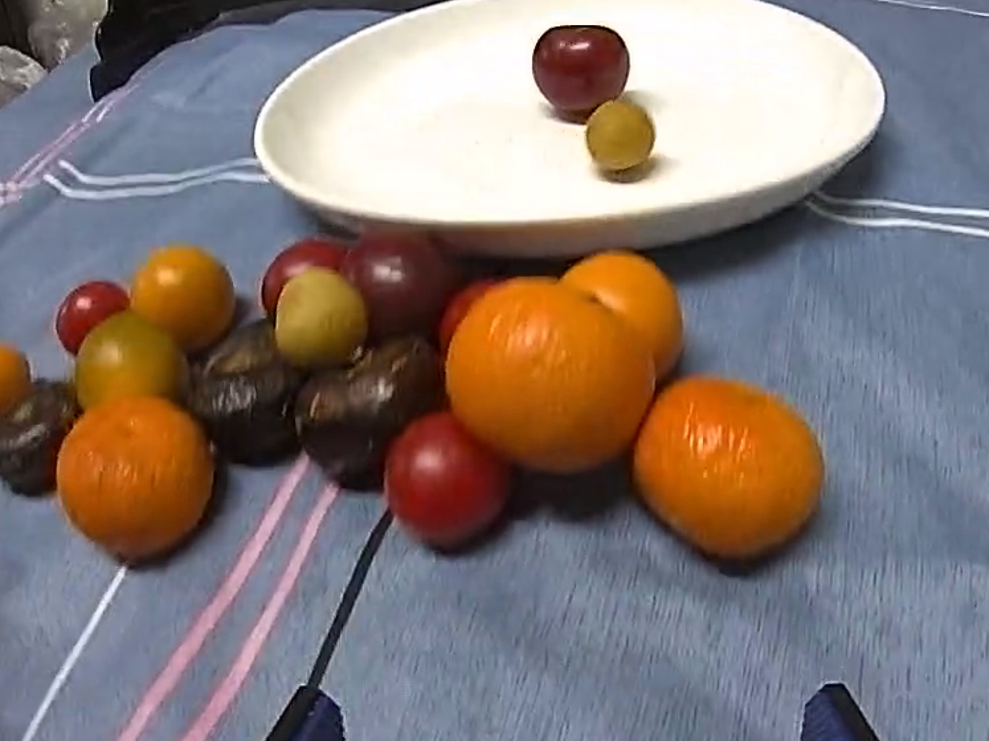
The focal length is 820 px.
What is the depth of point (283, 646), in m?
0.179
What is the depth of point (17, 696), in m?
0.171
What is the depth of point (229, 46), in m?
0.459
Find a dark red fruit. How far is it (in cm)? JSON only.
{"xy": [449, 487], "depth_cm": 17.7}
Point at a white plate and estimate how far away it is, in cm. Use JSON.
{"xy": [420, 122], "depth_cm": 33.4}
